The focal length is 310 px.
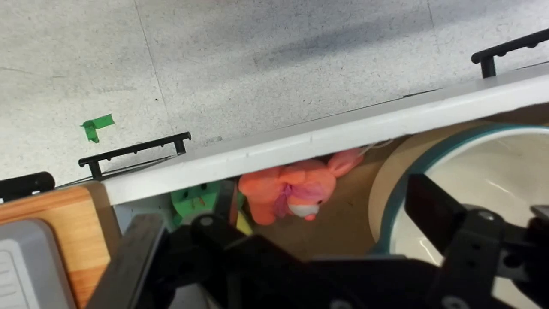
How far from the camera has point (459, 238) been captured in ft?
0.325

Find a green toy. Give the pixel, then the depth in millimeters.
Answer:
(193, 199), 209 millimeters

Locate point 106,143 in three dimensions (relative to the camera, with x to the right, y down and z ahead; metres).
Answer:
(-0.411, -0.026, 0.775)

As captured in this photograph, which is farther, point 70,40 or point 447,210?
point 70,40

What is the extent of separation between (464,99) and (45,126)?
35.77 inches

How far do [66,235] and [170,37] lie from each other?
67.4 centimetres

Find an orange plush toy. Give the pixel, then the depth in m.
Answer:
(291, 189), 0.199 m

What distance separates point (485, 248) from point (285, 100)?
0.653 meters

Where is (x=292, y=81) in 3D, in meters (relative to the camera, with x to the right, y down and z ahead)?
(0.044, -0.167, 0.722)

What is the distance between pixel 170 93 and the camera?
749mm

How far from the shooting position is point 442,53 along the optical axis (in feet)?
2.263

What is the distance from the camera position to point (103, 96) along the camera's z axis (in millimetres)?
761

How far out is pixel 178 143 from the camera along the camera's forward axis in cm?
59.2

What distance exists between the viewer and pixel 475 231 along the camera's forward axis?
4.18 inches

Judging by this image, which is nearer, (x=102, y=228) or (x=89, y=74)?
(x=102, y=228)

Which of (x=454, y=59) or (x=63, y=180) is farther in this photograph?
(x=63, y=180)

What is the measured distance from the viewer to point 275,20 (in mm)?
712

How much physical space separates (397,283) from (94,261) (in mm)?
139

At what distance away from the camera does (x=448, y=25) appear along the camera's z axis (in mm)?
684
